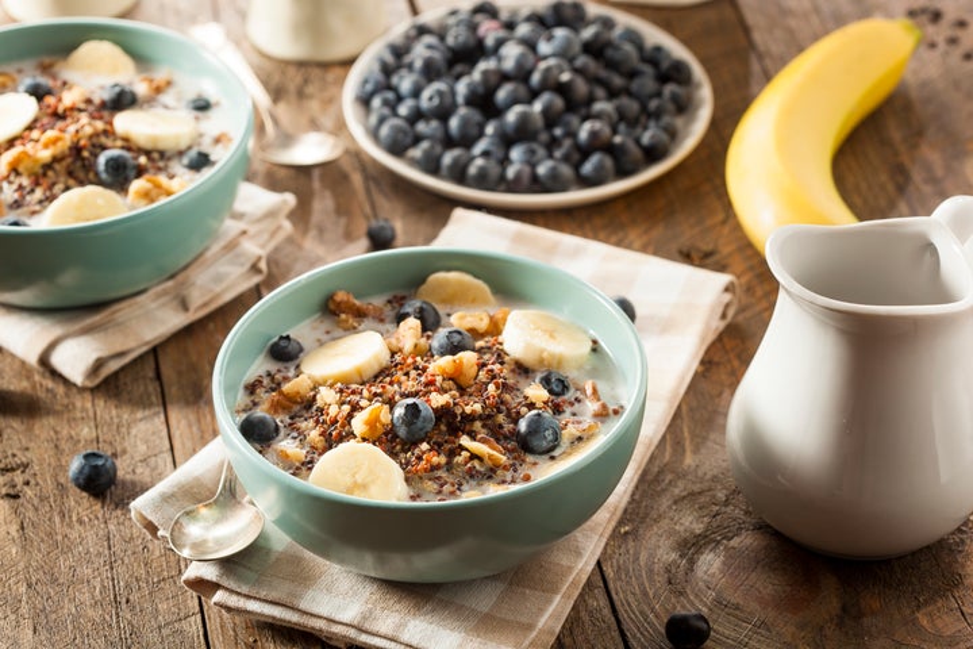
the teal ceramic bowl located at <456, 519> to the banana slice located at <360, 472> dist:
1.5 inches
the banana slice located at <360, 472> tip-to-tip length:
1.2 inches
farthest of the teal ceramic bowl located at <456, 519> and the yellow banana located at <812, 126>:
the yellow banana
